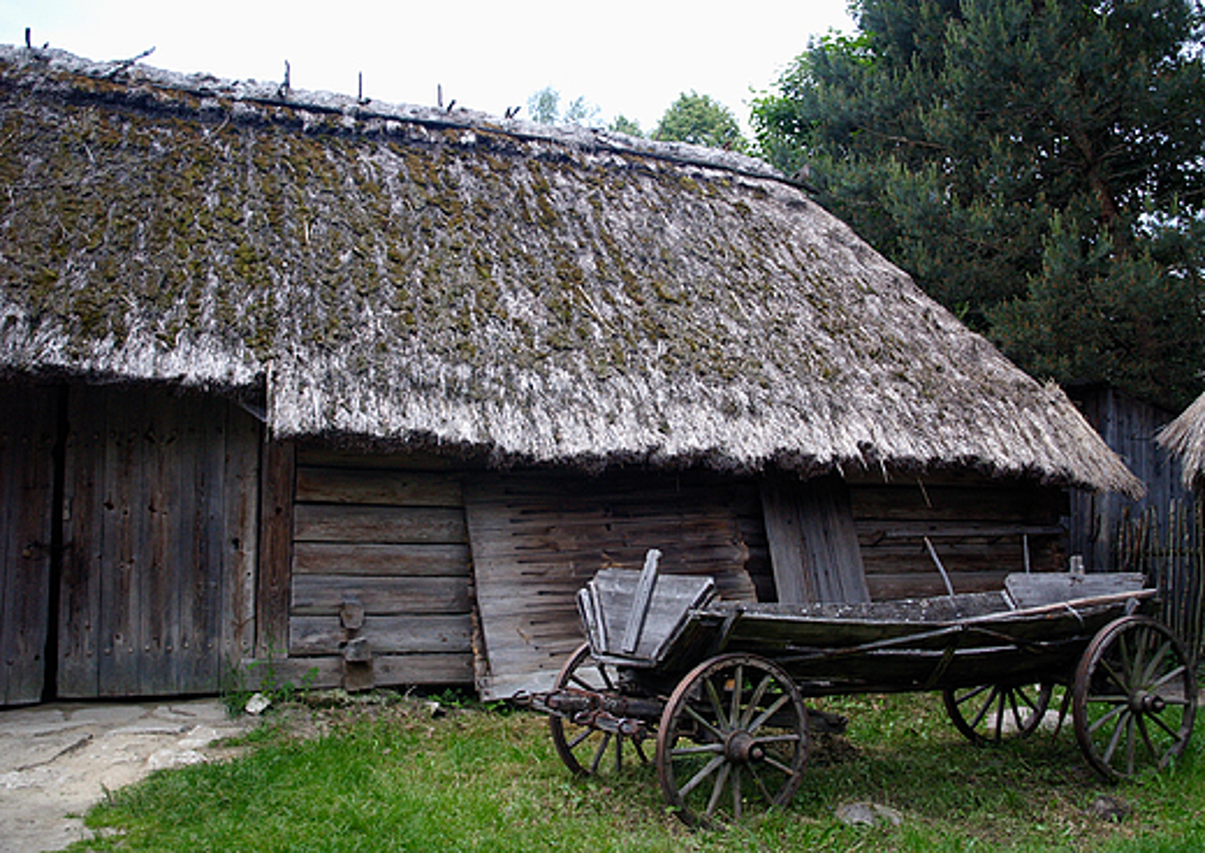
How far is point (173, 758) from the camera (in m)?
4.67
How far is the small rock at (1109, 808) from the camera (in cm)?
415.2
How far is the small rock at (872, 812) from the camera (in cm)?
397.5
